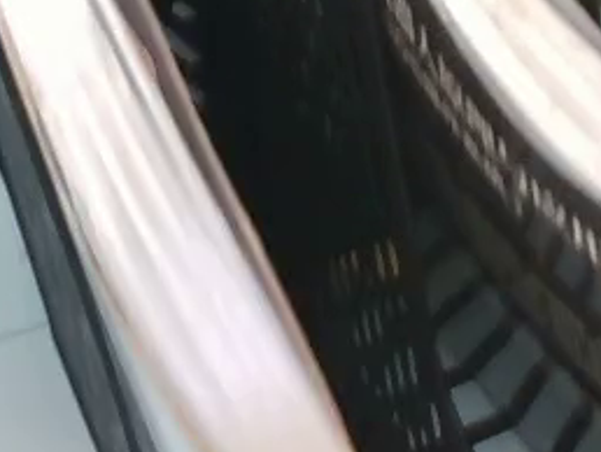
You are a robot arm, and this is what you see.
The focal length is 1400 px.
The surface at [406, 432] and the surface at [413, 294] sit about 6.5 cm from each other.
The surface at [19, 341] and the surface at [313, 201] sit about 18.8 cm from each other.
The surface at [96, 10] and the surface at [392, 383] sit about 19.2 cm from each other.
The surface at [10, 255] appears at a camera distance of 51.1 cm.
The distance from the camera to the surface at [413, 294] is 35.9 cm.
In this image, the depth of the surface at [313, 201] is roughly 41.2 cm.
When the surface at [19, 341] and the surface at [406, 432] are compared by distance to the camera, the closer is the surface at [406, 432].
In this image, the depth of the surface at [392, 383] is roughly 40.4 cm.
